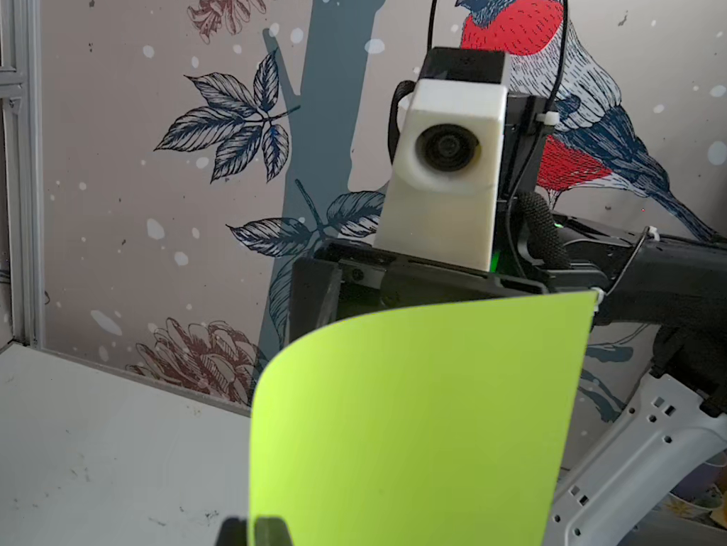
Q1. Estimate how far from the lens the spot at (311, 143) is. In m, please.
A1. approximately 0.680 meters

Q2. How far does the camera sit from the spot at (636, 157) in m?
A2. approximately 0.701 meters

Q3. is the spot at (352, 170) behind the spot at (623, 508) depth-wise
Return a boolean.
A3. true

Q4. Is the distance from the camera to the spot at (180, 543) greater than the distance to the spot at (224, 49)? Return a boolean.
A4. false

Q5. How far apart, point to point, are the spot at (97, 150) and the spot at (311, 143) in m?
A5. approximately 0.336 meters

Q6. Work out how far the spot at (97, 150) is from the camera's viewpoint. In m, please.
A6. approximately 0.675 meters

